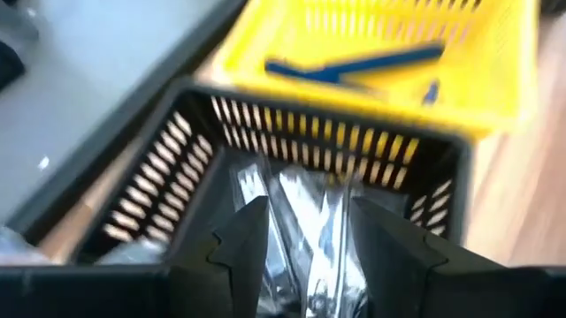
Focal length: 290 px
Could you estimate how far the point at [425, 203] is from the camera, in cm? Digits only.
=> 14
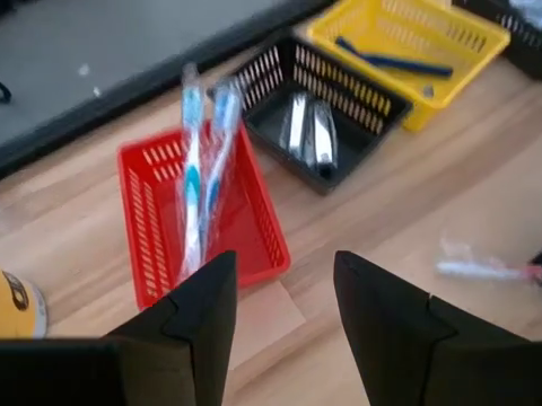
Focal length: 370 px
Could you estimate how far the dark razor at [405, 63] is from the camera, in cm? Digits only.
=> 39
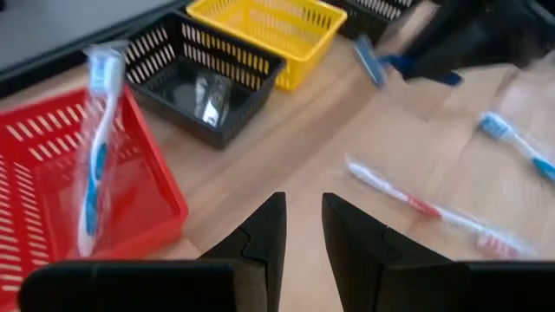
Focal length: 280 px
Could you estimate how far the red slotted bin at [139, 195] is from the camera, in cm? Digits only.
=> 24
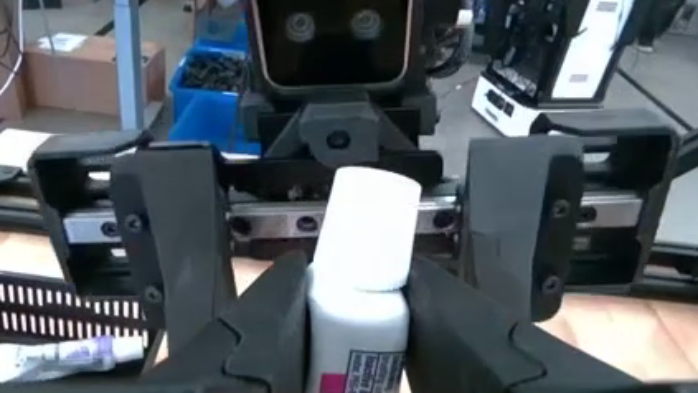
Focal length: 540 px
Could you estimate how far the small white tube at [353, 332] is from the camera, in cm? Digits only.
=> 9
